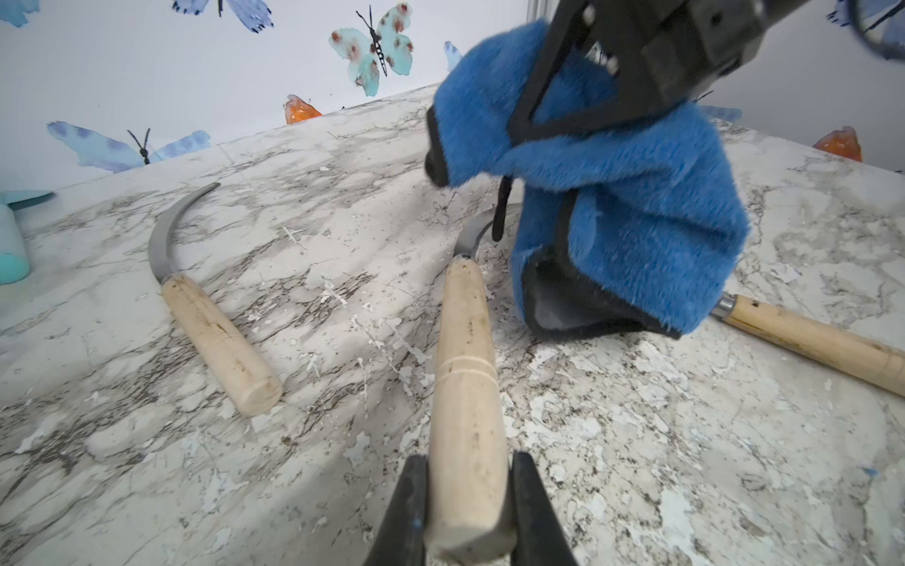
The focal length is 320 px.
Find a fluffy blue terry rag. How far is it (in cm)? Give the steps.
Position in the image: (658, 222)
Edges: (429, 112), (728, 275)
Span in the image = √((728 − 429)² + (275 − 112)²) = 341 px
True span ≈ 16.9 cm
Distance = focal length × true span / span in the image = 320 × 16.9 / 341 = 15.9 cm
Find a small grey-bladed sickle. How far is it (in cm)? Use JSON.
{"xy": [158, 244], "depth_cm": 27.3}
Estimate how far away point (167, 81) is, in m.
0.378
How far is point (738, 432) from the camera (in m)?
0.183
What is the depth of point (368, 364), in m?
0.206
